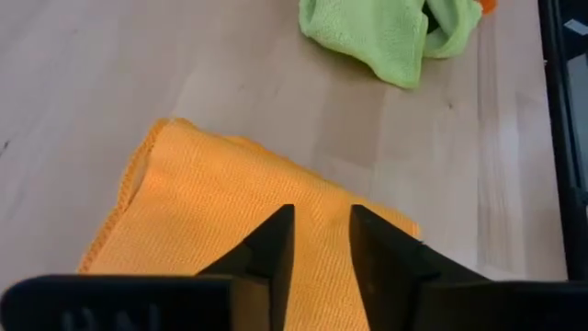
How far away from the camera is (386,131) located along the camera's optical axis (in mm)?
229

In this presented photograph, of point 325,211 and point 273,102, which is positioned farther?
point 273,102

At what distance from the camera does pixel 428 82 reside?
260 millimetres

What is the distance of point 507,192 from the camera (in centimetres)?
24.7

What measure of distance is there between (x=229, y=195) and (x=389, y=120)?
141 millimetres

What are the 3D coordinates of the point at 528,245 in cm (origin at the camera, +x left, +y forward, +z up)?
(-18.6, 23.6, -6.2)

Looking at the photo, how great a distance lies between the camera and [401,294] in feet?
0.21

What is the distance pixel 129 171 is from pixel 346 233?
0.402 ft

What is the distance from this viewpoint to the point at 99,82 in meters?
0.18

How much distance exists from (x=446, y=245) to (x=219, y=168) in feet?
0.55

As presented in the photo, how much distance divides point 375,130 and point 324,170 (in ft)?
0.18

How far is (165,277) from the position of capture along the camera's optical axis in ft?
0.12

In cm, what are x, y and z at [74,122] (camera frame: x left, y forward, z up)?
(12.7, 16.8, 2.6)

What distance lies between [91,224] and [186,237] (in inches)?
2.07

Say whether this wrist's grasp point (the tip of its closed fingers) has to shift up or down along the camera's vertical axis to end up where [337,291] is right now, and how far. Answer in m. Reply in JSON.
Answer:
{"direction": "down", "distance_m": 0.046}

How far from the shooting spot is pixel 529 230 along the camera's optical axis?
24.1 centimetres

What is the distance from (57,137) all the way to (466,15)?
305 millimetres

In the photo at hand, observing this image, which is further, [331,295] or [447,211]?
[447,211]

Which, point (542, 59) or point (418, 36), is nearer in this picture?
point (418, 36)

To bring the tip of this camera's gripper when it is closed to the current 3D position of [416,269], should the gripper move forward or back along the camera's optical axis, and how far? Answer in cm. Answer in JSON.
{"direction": "back", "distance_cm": 4.9}

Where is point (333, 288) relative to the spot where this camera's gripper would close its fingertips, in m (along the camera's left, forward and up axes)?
(-0.010, 0.048, -0.045)

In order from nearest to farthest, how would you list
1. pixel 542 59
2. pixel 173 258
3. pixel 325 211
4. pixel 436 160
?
pixel 173 258 < pixel 325 211 < pixel 436 160 < pixel 542 59

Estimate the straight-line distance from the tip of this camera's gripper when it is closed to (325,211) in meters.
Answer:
0.06

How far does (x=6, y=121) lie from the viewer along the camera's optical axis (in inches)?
6.23

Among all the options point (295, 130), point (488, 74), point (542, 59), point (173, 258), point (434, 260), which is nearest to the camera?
point (434, 260)

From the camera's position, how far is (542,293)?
3.5 cm

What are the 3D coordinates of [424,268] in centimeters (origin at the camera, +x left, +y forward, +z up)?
(-2.6, 6.1, -2.1)
